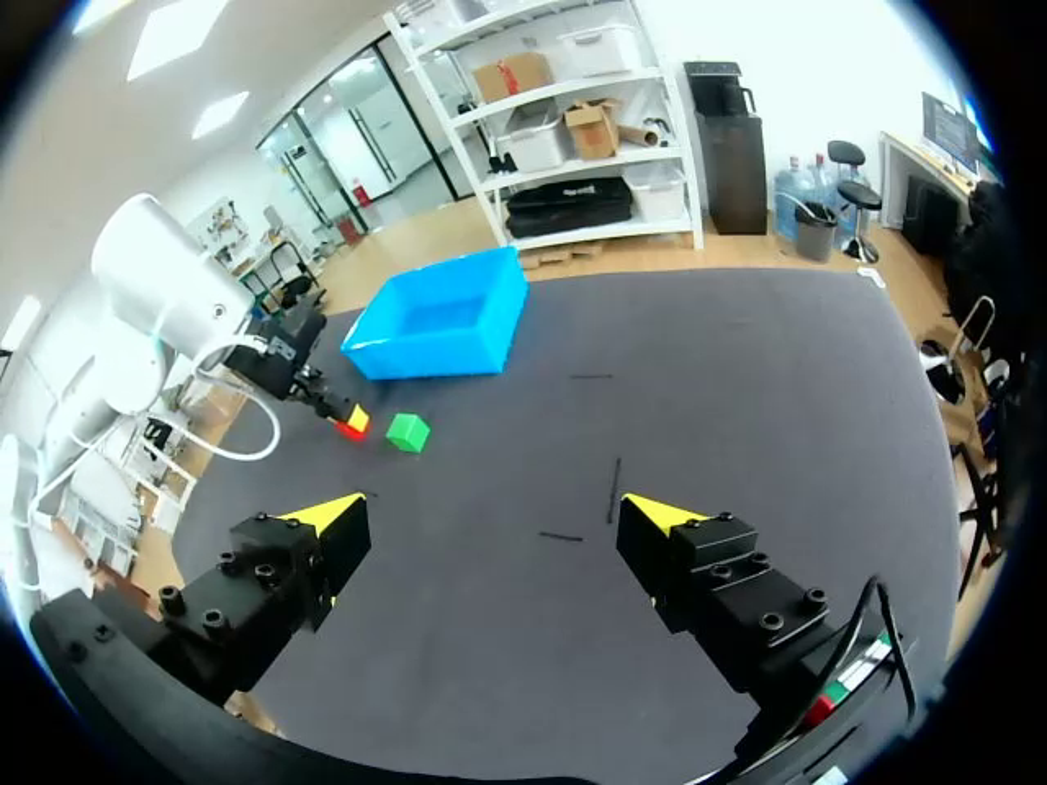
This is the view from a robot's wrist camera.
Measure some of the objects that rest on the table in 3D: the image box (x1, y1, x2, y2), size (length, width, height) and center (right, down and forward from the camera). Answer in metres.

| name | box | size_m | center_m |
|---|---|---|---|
| green cube | [386, 412, 430, 453] | [0.036, 0.034, 0.026] | [-0.121, 0.047, 0.361] |

